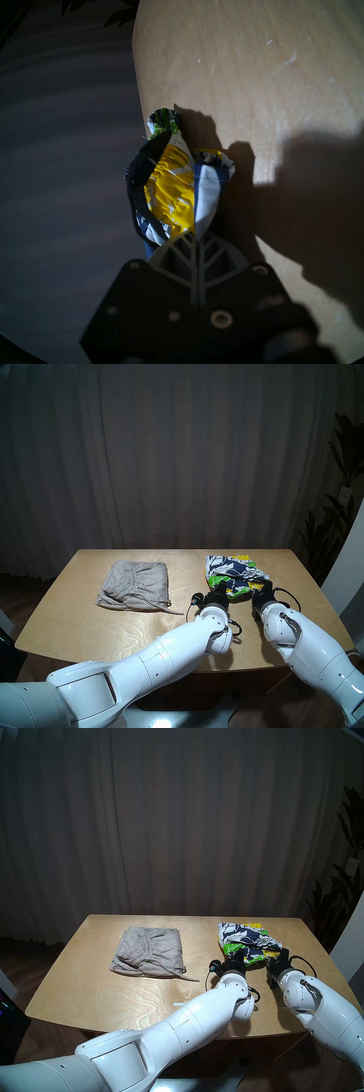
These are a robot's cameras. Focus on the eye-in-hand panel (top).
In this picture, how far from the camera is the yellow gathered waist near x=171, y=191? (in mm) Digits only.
120
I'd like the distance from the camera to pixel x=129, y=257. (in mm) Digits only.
916
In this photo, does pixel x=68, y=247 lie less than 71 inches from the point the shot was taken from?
Yes.
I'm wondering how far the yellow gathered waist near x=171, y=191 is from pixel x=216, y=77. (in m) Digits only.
0.081
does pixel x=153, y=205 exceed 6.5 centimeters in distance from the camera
Yes.
